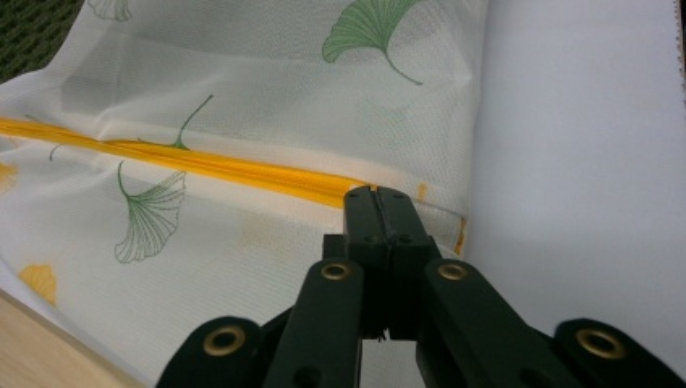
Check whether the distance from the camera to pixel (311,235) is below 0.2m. Yes
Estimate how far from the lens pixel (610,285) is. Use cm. The camera is 12.9cm from pixel (610,285).
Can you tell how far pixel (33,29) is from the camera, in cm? It's roughly 37.3cm from the lens.
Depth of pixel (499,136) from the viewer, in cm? It's roughly 16.8cm from the lens.
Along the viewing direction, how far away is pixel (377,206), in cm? The camera is 9.8cm from pixel (377,206).
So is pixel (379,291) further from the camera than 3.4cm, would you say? Yes
